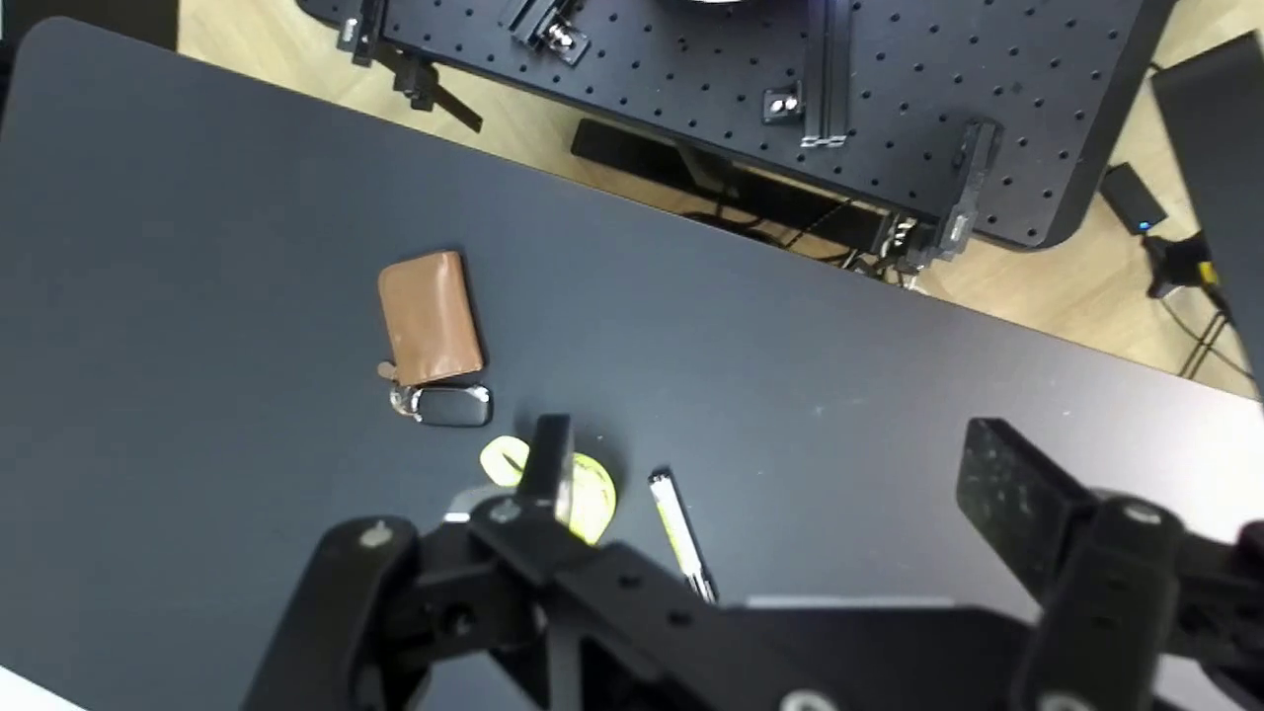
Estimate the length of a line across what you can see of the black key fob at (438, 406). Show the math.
True size ≈ 9.4 cm
Endpoints: (394, 407), (491, 406)
Size in the image = sqrt((491 - 394)^2 + (407 - 406)^2) = 97 px
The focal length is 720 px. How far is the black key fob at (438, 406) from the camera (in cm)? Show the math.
Distance from the camera = focal length * true size / size in the image = 720 * 9.4 / 97 = 69.8 cm
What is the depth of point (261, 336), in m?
0.71
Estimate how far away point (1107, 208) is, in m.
1.29
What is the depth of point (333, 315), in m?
0.69
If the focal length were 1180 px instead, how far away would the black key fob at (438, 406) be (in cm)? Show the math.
Distance from the camera = focal length * true size / size in the image = 1180 * 9.4 / 97 = 114.4 cm
